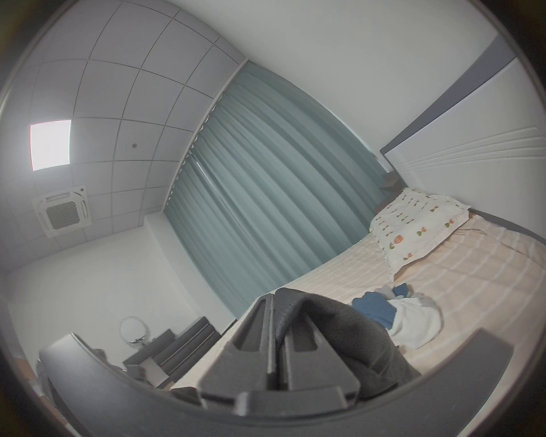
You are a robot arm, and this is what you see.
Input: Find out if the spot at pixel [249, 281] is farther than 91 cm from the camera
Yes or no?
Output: yes
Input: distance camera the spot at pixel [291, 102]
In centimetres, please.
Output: 135.1 cm
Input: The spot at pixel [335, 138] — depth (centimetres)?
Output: 128.2 cm
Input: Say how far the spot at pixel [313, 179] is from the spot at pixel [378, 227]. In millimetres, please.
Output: 827 mm
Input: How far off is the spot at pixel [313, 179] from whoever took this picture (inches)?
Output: 57.6 in
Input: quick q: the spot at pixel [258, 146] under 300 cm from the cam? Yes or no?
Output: yes
